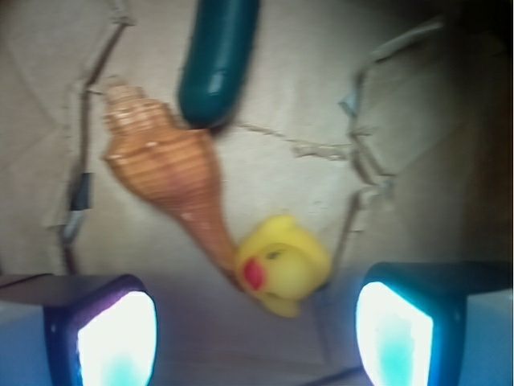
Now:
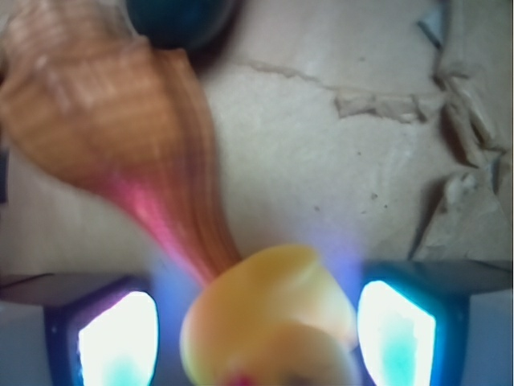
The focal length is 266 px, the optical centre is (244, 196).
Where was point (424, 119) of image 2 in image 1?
[344, 158]
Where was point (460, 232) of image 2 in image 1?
[369, 222]
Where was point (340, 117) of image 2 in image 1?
[296, 157]
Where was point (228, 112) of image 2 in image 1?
[233, 154]
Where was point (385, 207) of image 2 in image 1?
[325, 208]
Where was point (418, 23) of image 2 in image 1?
[341, 103]
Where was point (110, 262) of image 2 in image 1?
[159, 244]
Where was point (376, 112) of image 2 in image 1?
[316, 154]
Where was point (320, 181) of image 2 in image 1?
[286, 193]
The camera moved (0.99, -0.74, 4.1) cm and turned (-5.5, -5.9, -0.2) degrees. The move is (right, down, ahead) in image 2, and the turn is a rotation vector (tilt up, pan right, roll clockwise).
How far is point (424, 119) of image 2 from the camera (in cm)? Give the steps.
In image 1: (344, 158)
Lens distortion: too large to triangulate
Depth ≈ 5.8 cm
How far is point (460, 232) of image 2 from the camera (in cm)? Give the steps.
In image 1: (369, 222)
Lens distortion: too large to triangulate
Depth ≈ 5.8 cm
